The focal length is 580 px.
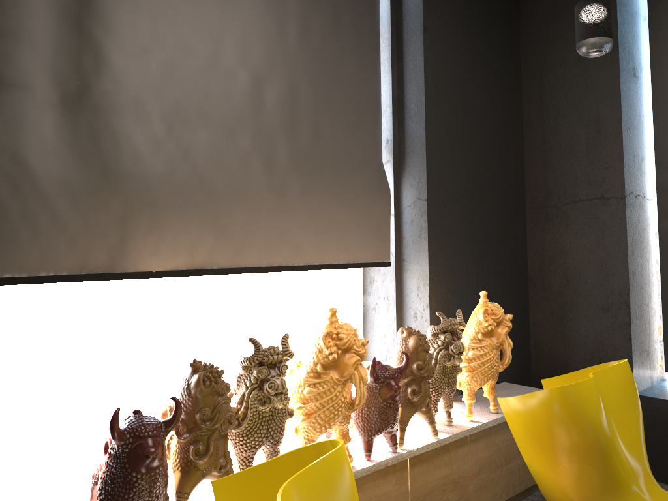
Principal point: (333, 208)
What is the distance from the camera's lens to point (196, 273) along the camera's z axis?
2600 millimetres

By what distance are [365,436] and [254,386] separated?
64cm

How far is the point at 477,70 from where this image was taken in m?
3.81

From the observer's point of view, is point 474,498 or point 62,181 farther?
point 474,498

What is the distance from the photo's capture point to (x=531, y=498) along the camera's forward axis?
127 inches

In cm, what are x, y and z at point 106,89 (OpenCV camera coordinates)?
(-93, -49, 235)

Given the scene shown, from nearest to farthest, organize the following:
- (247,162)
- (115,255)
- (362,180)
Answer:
1. (115,255)
2. (247,162)
3. (362,180)

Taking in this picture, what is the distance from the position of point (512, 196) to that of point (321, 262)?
163 cm

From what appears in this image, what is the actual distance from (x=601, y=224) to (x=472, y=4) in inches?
65.4

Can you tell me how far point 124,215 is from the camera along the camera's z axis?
93.7 inches

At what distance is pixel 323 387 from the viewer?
7.21 feet

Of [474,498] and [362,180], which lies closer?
[474,498]

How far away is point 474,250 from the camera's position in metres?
3.67

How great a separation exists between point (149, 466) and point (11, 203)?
1.09 metres

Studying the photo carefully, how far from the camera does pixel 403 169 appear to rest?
352cm

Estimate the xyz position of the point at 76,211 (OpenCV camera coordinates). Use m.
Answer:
(-1.01, 0.01, 2.27)

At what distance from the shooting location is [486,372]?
9.59ft

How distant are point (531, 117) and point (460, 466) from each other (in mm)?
2439

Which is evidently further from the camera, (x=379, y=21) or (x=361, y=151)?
(x=379, y=21)

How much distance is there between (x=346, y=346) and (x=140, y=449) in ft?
2.73

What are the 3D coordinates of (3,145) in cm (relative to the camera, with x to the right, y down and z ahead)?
(-121, -23, 211)

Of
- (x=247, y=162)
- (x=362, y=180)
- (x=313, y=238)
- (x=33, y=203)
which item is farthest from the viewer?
(x=362, y=180)

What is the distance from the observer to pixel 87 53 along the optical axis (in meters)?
2.32
